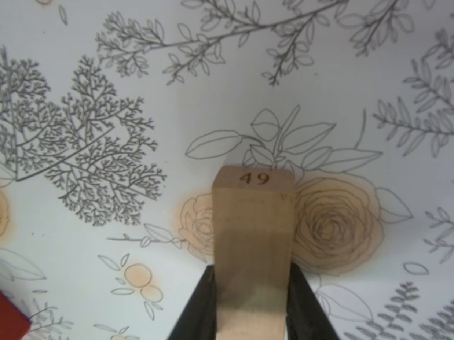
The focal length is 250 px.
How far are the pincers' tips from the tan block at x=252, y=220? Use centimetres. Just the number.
3.3
